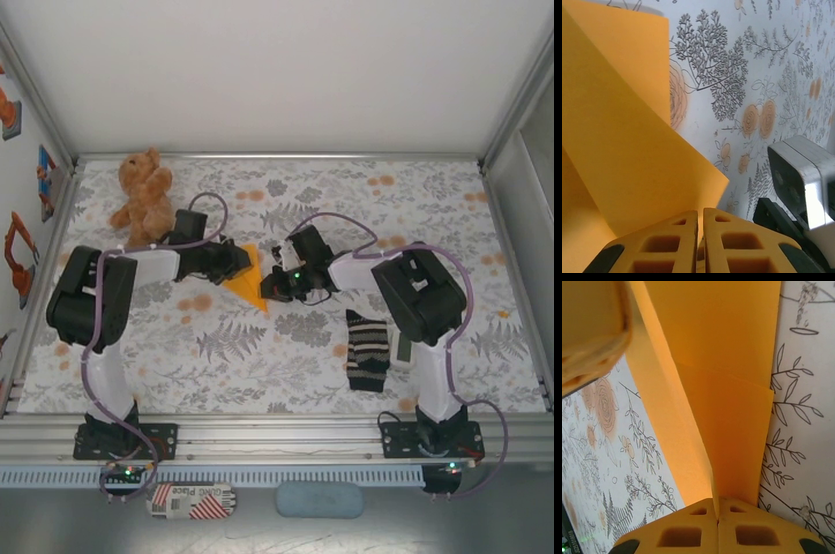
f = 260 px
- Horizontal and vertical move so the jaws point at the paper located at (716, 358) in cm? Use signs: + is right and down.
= -0.1, -5.5
